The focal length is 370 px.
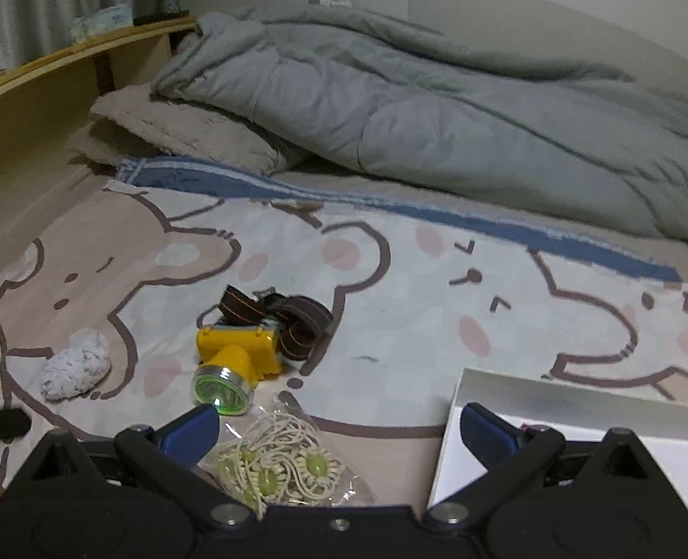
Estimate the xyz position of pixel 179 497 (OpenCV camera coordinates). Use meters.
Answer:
(-0.030, 0.038, 0.054)

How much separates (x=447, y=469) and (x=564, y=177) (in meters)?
0.502

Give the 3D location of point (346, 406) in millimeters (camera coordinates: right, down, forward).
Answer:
(2, 101, 287)

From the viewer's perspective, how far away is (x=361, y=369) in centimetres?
31.6

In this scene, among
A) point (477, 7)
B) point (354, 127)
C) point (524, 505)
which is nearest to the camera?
point (524, 505)

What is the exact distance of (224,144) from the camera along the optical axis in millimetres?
585

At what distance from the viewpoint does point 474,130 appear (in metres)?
0.559

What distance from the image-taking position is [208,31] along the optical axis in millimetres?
527

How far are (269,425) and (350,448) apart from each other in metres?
0.062

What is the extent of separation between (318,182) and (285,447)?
19.21 inches

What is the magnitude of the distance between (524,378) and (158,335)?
0.343 meters

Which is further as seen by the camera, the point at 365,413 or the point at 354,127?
the point at 354,127

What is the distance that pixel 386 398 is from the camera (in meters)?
0.292

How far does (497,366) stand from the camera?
313 mm

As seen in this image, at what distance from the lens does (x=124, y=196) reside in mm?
535

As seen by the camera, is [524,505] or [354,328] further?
[354,328]

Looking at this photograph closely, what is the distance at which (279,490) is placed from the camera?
0.689 ft

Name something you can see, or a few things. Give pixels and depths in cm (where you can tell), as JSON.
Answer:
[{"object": "yellow headlamp", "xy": [235, 362], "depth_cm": 28.5}, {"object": "grey duvet", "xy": [435, 107], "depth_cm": 59.3}, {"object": "white yarn ball", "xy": [77, 367], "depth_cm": 27.8}, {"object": "wooden headboard shelf", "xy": [34, 107]}, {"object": "fuzzy beige pillow", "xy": [185, 127], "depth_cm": 56.8}, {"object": "white open box", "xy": [586, 417], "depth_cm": 24.4}]
